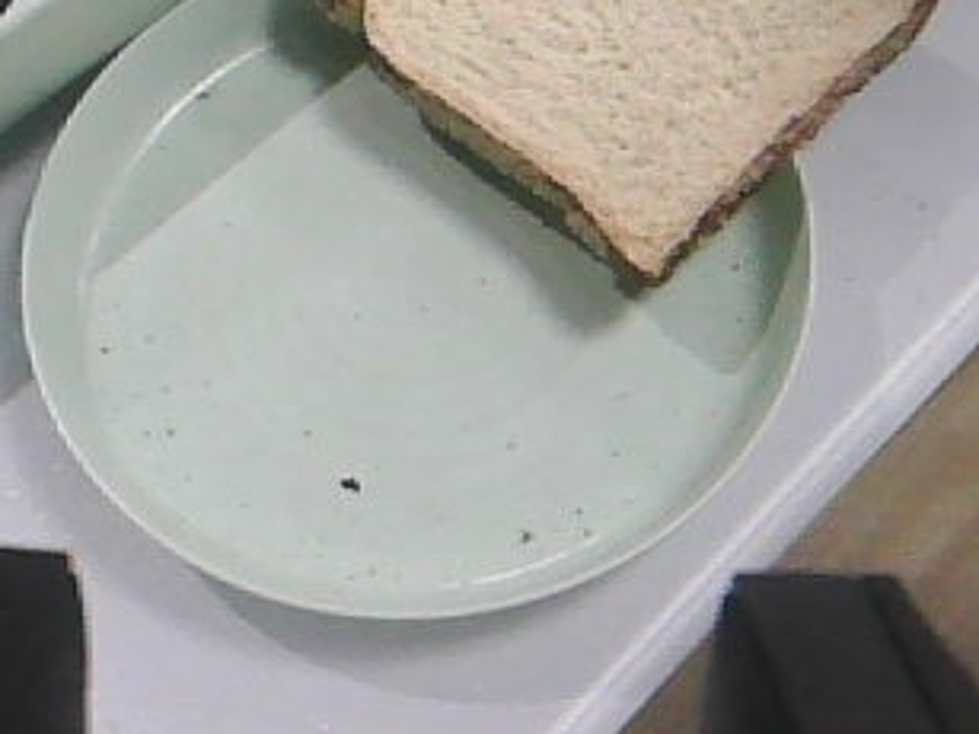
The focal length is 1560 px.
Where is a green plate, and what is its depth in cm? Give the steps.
Pixel: (323, 355)
Edges: (42, 173), (727, 469)
Apparent span = √((727 - 42)² + (469 - 173)²) = 746 px
Actual span ≈ 17.6 cm
Depth = focal length · actual span / apparent span = 1560 · 17.6 / 746 = 36.8 cm
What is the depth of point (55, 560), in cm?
11.1
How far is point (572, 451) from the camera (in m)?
0.355
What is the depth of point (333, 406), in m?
0.364
